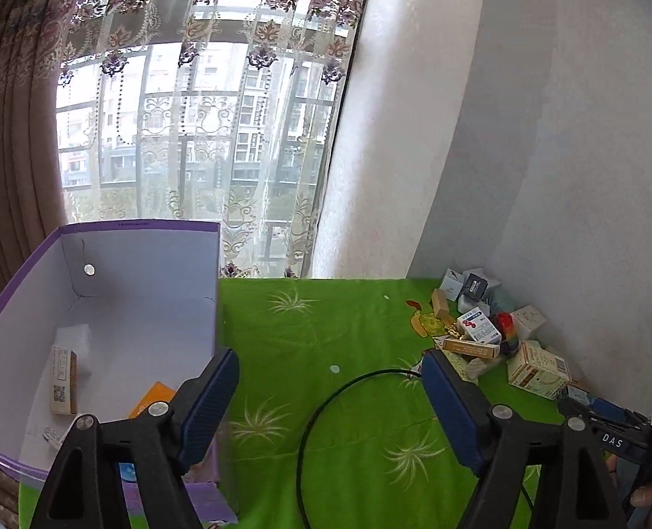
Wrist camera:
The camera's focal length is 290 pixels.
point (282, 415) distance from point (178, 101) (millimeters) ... 671
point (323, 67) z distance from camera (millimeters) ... 570
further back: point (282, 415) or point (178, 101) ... point (178, 101)
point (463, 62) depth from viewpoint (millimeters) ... 347
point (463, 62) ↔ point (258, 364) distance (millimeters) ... 543
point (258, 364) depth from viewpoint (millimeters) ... 303
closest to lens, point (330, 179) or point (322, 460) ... point (322, 460)
